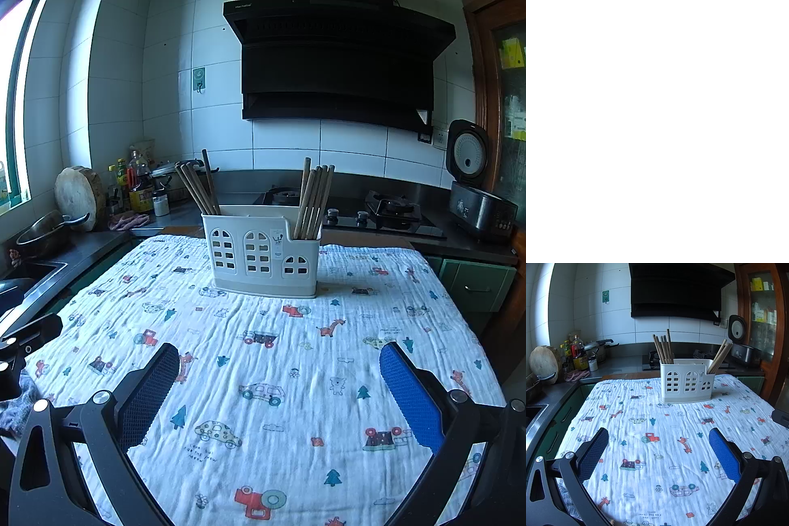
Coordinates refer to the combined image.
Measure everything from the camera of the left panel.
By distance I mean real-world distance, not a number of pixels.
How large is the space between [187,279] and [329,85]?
98.7 cm

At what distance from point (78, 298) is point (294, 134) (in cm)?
109.7

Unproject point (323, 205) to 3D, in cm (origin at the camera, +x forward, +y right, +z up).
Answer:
(31.7, 8.0, 7.7)

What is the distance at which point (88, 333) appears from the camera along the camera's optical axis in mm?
344

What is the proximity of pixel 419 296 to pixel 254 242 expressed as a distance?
0.326 m

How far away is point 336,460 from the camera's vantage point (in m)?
0.177

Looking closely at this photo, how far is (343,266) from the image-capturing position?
51.8 centimetres

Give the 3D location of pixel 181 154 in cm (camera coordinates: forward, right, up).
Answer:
(122.9, -44.9, 60.0)

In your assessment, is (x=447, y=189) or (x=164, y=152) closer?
(x=447, y=189)

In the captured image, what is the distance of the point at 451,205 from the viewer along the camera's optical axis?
823mm

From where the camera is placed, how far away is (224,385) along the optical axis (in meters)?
0.270

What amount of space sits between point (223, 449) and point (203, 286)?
31.6 cm

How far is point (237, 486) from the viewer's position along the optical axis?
0.520 ft

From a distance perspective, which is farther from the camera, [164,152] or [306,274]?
[164,152]

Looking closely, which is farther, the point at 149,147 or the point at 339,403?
the point at 149,147

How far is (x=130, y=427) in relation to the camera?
6.2 cm

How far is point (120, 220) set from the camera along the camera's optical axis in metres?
0.863

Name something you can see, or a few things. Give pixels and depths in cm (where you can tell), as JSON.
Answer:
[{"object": "dark chopsticks", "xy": [197, 187], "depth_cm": 35.9}, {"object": "stove", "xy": [384, 214], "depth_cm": 86.9}, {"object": "rice cooker", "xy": [476, 186]}]
